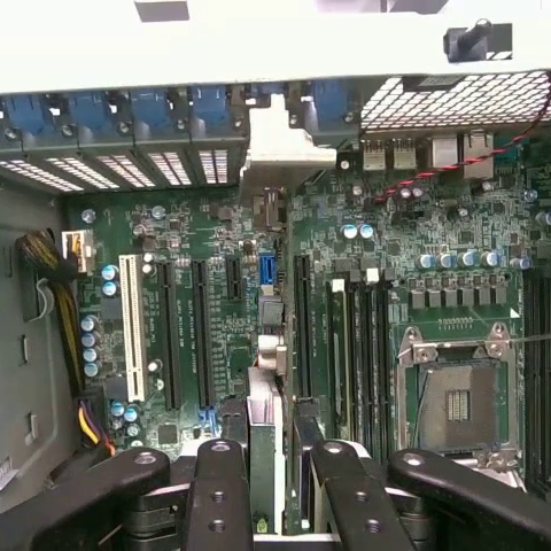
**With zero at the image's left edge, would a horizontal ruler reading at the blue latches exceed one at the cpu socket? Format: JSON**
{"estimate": "no"}

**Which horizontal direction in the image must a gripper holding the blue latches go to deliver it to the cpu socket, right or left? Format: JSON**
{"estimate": "right"}

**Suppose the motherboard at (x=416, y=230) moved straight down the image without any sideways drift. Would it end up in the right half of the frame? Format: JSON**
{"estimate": "yes"}

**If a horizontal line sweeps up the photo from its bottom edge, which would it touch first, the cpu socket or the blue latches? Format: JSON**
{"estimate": "the cpu socket"}

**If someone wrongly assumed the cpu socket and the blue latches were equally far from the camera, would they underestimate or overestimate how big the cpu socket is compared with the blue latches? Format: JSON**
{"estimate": "underestimate"}

